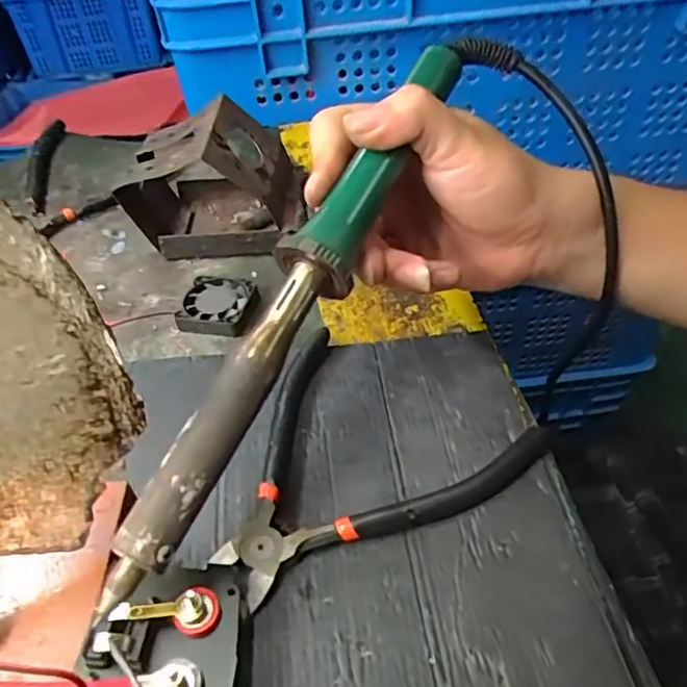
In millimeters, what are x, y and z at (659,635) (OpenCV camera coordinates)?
(180, 166, 355)

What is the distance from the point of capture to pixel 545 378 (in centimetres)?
88.9

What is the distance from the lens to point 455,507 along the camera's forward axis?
0.27m

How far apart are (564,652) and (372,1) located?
486mm

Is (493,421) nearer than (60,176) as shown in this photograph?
Yes

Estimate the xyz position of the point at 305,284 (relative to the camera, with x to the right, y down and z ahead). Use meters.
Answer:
(-0.015, -0.023, 0.239)

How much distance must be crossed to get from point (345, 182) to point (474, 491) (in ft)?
0.47

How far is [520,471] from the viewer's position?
277 millimetres

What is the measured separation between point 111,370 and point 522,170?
18.9 cm

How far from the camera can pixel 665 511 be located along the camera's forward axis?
386 mm

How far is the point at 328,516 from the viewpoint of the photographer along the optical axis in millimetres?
270

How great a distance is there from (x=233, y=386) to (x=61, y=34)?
1781 millimetres

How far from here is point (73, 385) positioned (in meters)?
0.22

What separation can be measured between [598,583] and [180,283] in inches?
11.24

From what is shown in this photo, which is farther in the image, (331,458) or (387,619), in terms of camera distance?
(331,458)

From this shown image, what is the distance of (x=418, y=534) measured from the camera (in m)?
0.26

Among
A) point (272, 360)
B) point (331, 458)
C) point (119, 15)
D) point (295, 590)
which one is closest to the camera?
point (272, 360)

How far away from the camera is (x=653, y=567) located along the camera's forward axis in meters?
0.37

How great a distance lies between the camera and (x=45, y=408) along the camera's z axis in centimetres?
22.0

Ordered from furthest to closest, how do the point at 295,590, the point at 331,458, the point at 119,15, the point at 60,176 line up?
the point at 119,15, the point at 60,176, the point at 331,458, the point at 295,590

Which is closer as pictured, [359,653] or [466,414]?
[359,653]

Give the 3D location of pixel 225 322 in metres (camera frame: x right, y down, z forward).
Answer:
(-0.068, -0.012, 0.358)

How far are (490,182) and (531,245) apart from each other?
43mm
